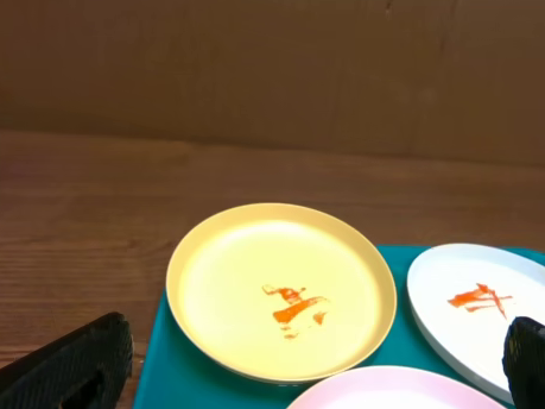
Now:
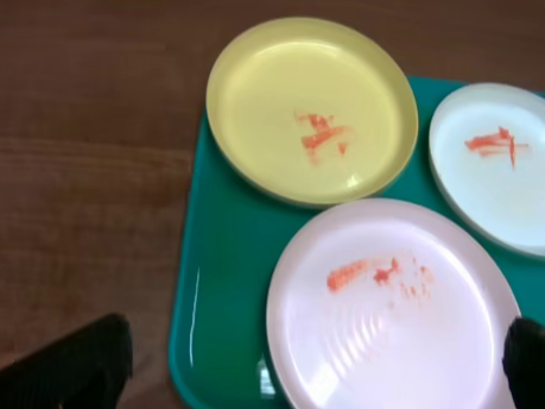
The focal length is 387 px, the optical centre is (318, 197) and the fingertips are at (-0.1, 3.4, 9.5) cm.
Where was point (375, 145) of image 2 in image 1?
[355, 312]
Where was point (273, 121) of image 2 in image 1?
[241, 299]
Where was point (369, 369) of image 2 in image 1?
out of view
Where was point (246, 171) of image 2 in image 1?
[213, 354]
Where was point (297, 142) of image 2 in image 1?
[269, 317]
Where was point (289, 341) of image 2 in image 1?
out of view
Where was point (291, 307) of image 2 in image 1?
out of view
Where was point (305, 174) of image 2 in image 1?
[280, 349]
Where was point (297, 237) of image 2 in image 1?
out of view
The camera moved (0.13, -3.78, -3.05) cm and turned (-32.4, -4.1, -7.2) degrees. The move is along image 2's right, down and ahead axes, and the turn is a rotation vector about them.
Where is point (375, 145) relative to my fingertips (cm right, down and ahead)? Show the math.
In image 1: (355, 312)
Lens distortion: small
With the camera's turn undone = (355, 312) rotated by (32.4, 4.1, 7.2) degrees = (383, 93)
Disparity in y = 93 - 145 = -52 px
Pixels from centre = 93 - 197 = -104 px
Depth = (focal length * move down - pixels from centre * move ahead) / disparity = (387 * (-3.78) - (-104) * (-3.05)) / (-52) = (-1462.86 - 317.2) / (-52) = -1780.06 / (-52) = 34.2 cm
Right of the camera = (x - centre x) * depth / focal length = (375 - 318) * 34.2 / 387 = 5.0 cm
Down from the camera = (y - centre y) * depth / focal length = (145 - 197) * 34.2 / 387 = -4.6 cm
Offset = (right, down, depth) - fingertips = (5.0, -4.6, 34.2) - (-0.1, 3.4, 9.5) = (5.1, -8.0, 24.7) cm
Would closing now pinch that exact spot? no
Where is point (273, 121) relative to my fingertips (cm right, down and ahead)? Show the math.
In image 1: (241, 299)
Lens distortion: small
With the camera's turn undone = (241, 299) rotated by (32.4, 4.1, 7.2) degrees = (271, 66)
Disparity in y = 66 - 121 = -55 px
Pixels from centre = 66 - 197 = -131 px
Depth = (focal length * move down - pixels from centre * move ahead) / disparity = (387 * (-3.78) - (-131) * (-3.05)) / (-55) = (-1462.86 - 399.55) / (-55) = -1862.41 / (-55) = 33.9 cm
Right of the camera = (x - centre x) * depth / focal length = (273 - 318) * 33.9 / 387 = -3.9 cm
Down from the camera = (y - centre y) * depth / focal length = (121 - 197) * 33.9 / 387 = -6.7 cm
Offset = (right, down, depth) - fingertips = (-3.9, -6.7, 33.9) - (-0.1, 3.4, 9.5) = (-3.8, -10.1, 24.4) cm
Would closing now pinch that exact spot? no
